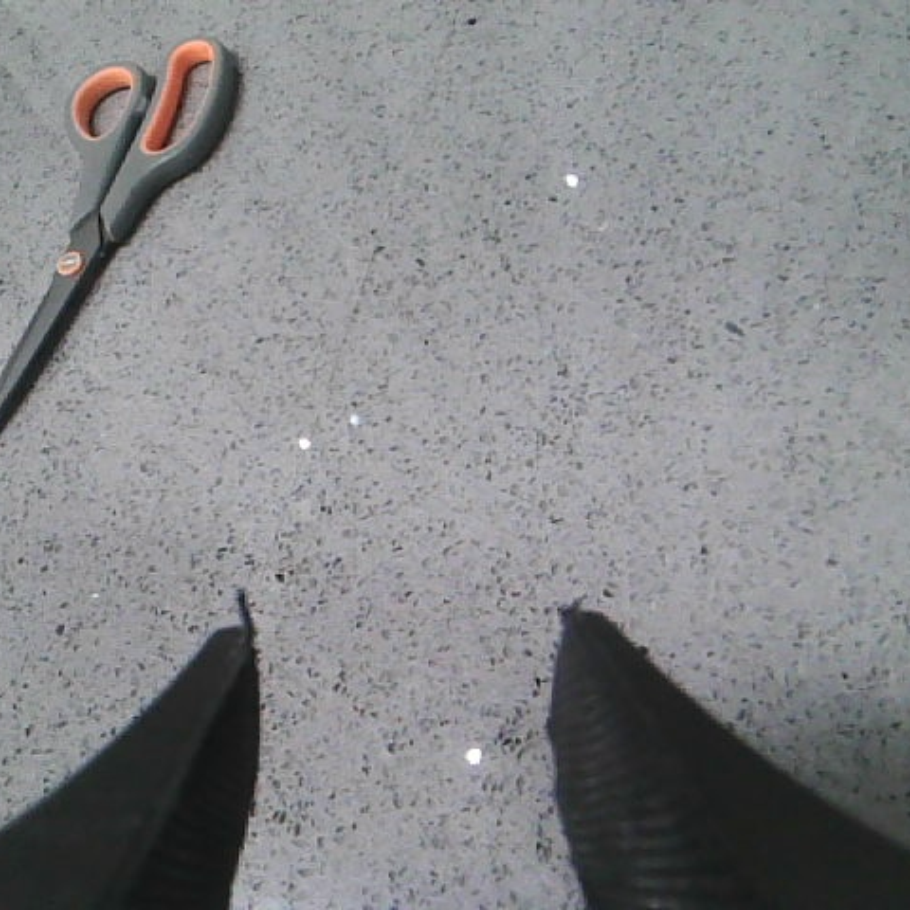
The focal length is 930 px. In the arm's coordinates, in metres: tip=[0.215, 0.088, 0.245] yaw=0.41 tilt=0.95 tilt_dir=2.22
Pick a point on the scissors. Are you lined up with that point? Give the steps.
Scissors: pixel (131, 160)
Spot straight below the gripper: (593, 836)
Gap right in the picture ≈ -0.147 m
Gap up in the picture ≈ 0.261 m
Picture right, in the arm's axes = (cos(yaw), sin(yaw)) = (cos(0.41), sin(0.41)) = (0.917, 0.399)
Picture up, in the arm's axes = (-sin(yaw), cos(yaw)) = (-0.399, 0.917)
Move = gap right × picture right + gap up × picture up = -0.147 × (0.917, 0.399) + 0.261 × (-0.399, 0.917) = (-0.239, 0.181) m
New position = tip + move = (0.215, 0.088) + (-0.239, 0.181) = (-0.024, 0.269) m
Distance to move = √((-0.239)² + 0.181²) = 0.300 m
Lined up (within 0.02 m)? 0.300 ≥ 0.02, so no
